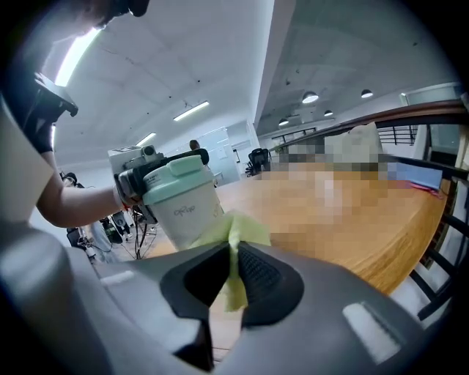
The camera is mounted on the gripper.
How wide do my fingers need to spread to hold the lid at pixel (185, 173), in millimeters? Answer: 31
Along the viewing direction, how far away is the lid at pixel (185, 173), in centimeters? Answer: 10.7
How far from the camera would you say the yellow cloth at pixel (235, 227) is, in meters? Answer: 0.111
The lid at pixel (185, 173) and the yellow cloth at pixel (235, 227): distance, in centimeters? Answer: 7.6
